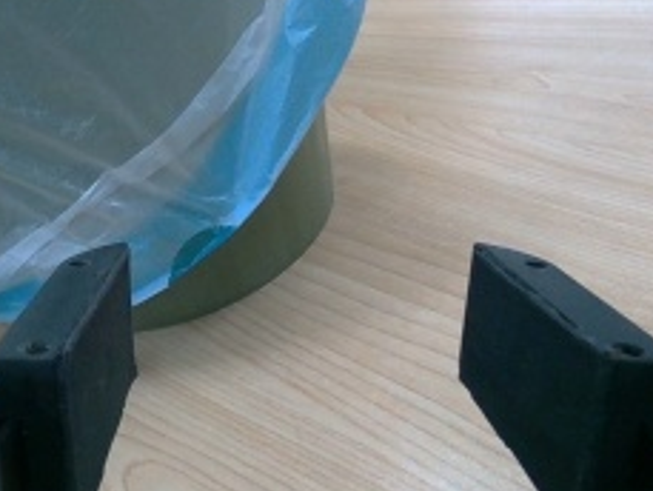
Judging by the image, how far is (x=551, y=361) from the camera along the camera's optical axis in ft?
0.275

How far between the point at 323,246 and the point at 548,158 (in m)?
0.109

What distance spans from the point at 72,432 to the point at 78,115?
145 mm

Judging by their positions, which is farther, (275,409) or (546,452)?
(275,409)

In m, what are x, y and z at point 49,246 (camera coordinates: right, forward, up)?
(-0.095, 0.203, 0.000)

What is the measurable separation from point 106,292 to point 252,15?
0.130 meters

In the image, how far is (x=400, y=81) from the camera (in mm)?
390

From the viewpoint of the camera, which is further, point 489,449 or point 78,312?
point 489,449

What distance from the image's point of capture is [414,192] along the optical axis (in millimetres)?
292

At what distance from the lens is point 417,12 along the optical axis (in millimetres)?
477

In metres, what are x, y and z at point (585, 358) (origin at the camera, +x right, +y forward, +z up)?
(0.030, 0.077, -0.013)

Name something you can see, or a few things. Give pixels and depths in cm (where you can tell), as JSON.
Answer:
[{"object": "bag", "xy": [12, 98]}, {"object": "round bin", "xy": [255, 246], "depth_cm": 25.0}]

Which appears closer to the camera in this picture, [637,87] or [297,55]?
[297,55]

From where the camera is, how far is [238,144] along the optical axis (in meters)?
0.203

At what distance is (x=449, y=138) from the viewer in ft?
1.060

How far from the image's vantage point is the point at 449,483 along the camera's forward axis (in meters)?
0.177

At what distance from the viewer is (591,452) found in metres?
0.076

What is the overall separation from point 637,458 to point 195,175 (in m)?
0.157
